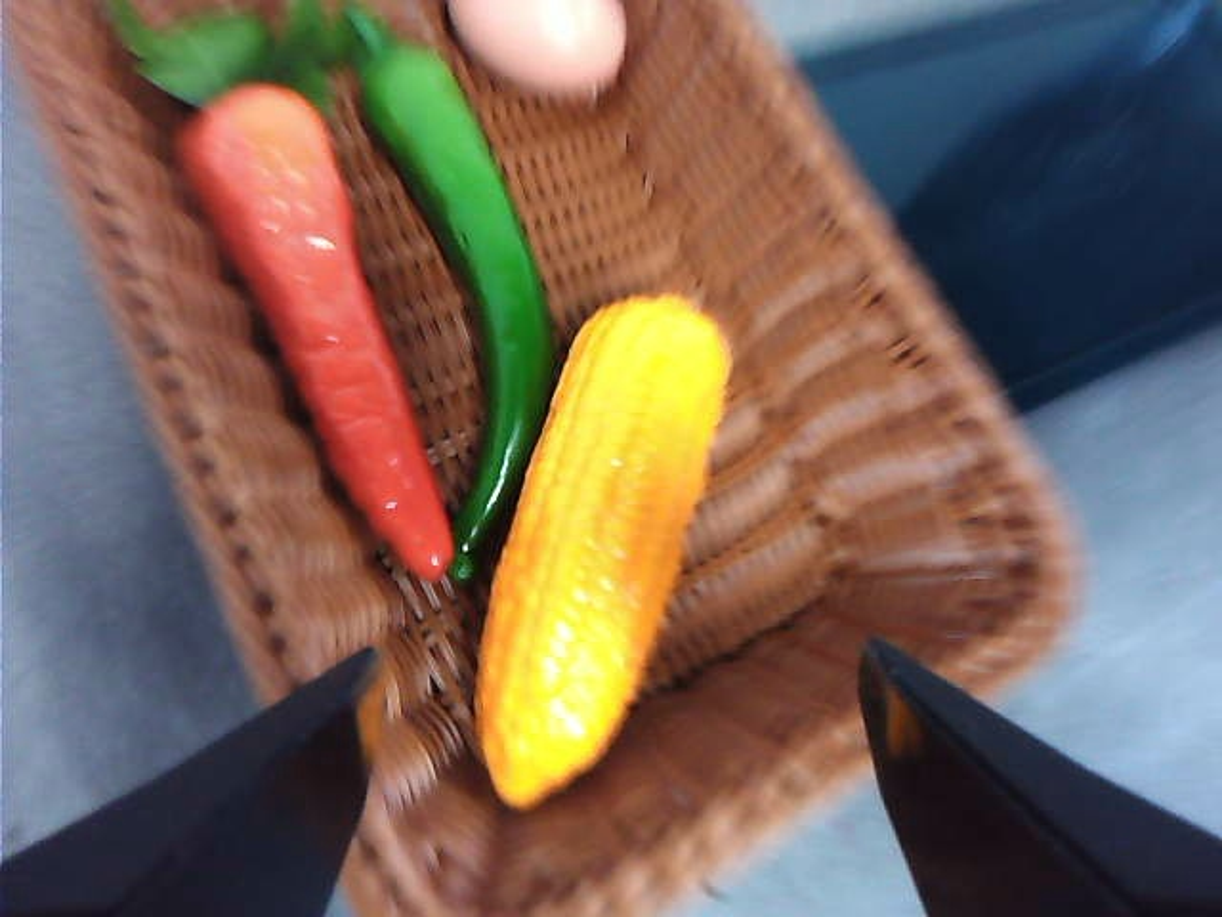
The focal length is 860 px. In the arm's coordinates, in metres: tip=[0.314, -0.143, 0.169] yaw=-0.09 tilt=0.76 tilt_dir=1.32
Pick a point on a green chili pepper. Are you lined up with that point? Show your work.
Green chili pepper: at (468, 249)
Going straight down, the gripper lands at: (571, 726)
Error right in the picture ≈ -0.033 m
Error up in the picture ≈ 0.134 m
Picture right, in the arm's axes = (cos(yaw), sin(yaw)) = (cos(-0.09), sin(-0.09)) = (0.996, -0.090)
Picture up, in the arm's axes = (-sin(yaw), cos(yaw)) = (0.090, 0.996)
Move = error right × picture right + error up × picture up = -0.033 × (0.996, -0.090) + 0.134 × (0.090, 0.996) = (-0.021, 0.136) m
Target = tip + move = (0.314, -0.143) + (-0.021, 0.136) = (0.293, -0.007) m
Distance to move = √((-0.021)² + 0.136²) = 0.138 m
Lined up (within 0.02 m)? 0.138 ≥ 0.02, so no
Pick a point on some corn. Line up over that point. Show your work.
Corn: at (596, 533)
Going straight down, the gripper lands at: (571, 726)
Error right in the picture ≈ 0.004 m
Error up in the picture ≈ 0.046 m
Picture right, in the arm's axes = (cos(yaw), sin(yaw)) = (cos(-0.09), sin(-0.09)) = (0.996, -0.090)
Picture up, in the arm's axes = (-sin(yaw), cos(yaw)) = (0.090, 0.996)
Move = error right × picture right + error up × picture up = 0.004 × (0.996, -0.090) + 0.046 × (0.090, 0.996) = (0.008, 0.045) m
Target = tip + move = (0.314, -0.143) + (0.008, 0.045) = (0.322, -0.098) m
Distance to move = √(0.008² + 0.045²) = 0.046 m
Lined up to begin with (within 0.02 m)? 0.046 ≥ 0.02, so no
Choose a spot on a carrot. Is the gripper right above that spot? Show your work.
Carrot: at (316, 327)
Going straight down, the gripper lands at: (571, 726)
Error right in the picture ≈ -0.072 m
Error up in the picture ≈ 0.103 m
Picture right, in the arm's axes = (cos(yaw), sin(yaw)) = (cos(-0.09), sin(-0.09)) = (0.996, -0.090)
Picture up, in the arm's axes = (-sin(yaw), cos(yaw)) = (0.090, 0.996)
Move = error right × picture right + error up × picture up = -0.072 × (0.996, -0.090) + 0.103 × (0.090, 0.996) = (-0.062, 0.109) m
Target = tip + move = (0.314, -0.143) + (-0.062, 0.109) = (0.252, -0.034) m
Distance to move = √((-0.062)² + 0.109²) = 0.125 m
Lined up (within 0.02 m)? 0.125 ≥ 0.02, so no
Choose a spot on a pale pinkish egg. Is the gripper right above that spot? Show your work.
Pale pinkish egg: at (539, 37)
Going straight down, the gripper lands at: (571, 726)
Error right in the picture ≈ -0.015 m
Error up in the picture ≈ 0.215 m
Picture right, in the arm's axes = (cos(yaw), sin(yaw)) = (cos(-0.09), sin(-0.09)) = (0.996, -0.090)
Picture up, in the arm's axes = (-sin(yaw), cos(yaw)) = (0.090, 0.996)
Move = error right × picture right + error up × picture up = -0.015 × (0.996, -0.090) + 0.215 × (0.090, 0.996) = (0.004, 0.215) m
Target = tip + move = (0.314, -0.143) + (0.004, 0.215) = (0.318, 0.072) m
Distance to move = √(0.004² + 0.215²) = 0.215 m
Lined up (within 0.02 m)? 0.215 ≥ 0.02, so no
